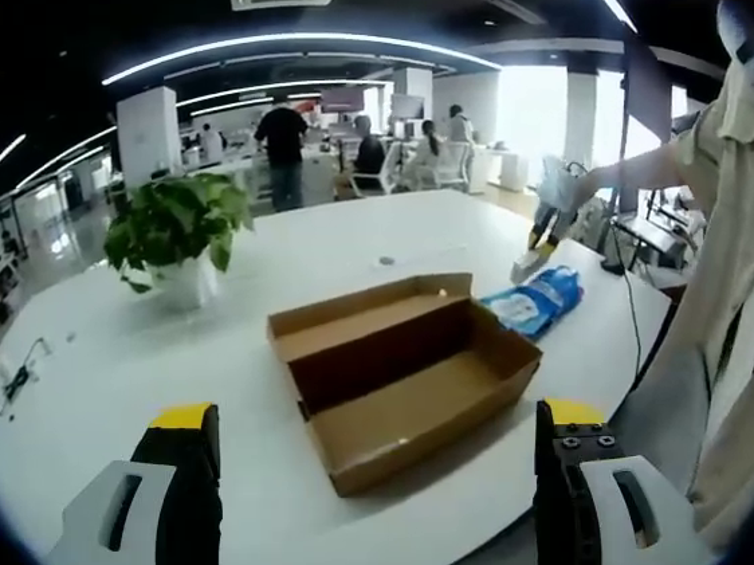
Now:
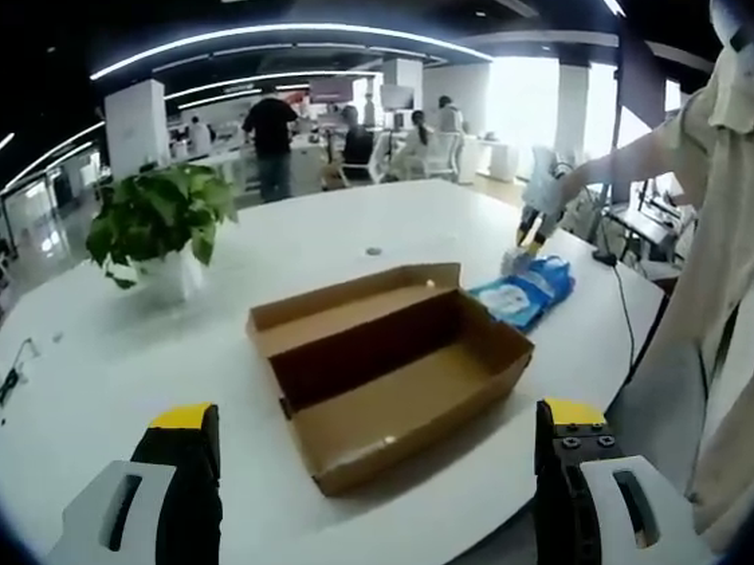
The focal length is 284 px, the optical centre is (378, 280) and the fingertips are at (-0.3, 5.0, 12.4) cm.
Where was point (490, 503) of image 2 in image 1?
[498, 504]
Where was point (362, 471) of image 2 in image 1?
[377, 472]
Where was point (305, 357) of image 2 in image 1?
[322, 362]
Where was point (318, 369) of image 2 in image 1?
[335, 374]
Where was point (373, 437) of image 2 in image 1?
[387, 439]
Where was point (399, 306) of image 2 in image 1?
[412, 314]
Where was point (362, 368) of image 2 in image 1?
[377, 373]
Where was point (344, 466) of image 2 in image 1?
[359, 466]
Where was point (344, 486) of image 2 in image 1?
[359, 486]
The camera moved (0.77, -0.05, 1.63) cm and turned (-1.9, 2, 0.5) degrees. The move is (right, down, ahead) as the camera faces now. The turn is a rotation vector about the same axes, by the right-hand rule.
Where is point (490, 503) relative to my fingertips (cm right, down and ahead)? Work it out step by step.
In image 1: (498, 504)
Lens distortion: too large to triangulate
Depth by eye ≈ 22.1 cm
Right of the camera ≈ 12.3 cm
Down from the camera ≈ 24.5 cm
From the fingertips = (right, down, depth) - fingertips = (12.3, 24.5, 22.1) - (-0.3, 5.0, 12.4) = (12.6, 19.5, 9.7) cm
Would closing now pinch that exact spot? no
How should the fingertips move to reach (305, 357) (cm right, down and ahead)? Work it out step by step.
In image 1: (322, 362)
Lens distortion: small
Without the rotation = (322, 362) rotated by (1.9, -2, -0.5) degrees = (313, 353)
Disparity in x = 313 - 305 = 8 px, too small to triangulate
Depth by eye ≈ 32.4 cm
Right of the camera ≈ -8.8 cm
Down from the camera ≈ 9.2 cm
From the fingertips = (right, down, depth) - fingertips = (-8.8, 9.2, 32.4) - (-0.3, 5.0, 12.4) = (-8.5, 4.2, 20.0) cm
Would closing now pinch that exact spot? no
